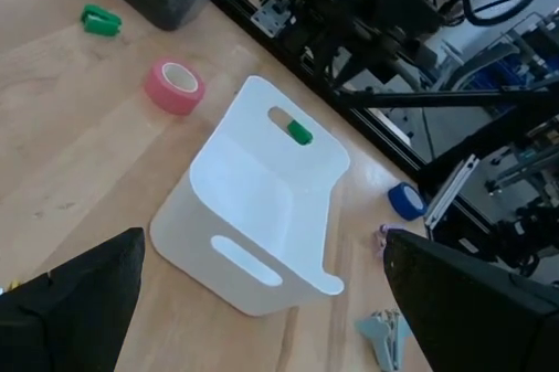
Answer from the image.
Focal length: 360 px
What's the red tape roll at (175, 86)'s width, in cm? 5.8 centimetres.
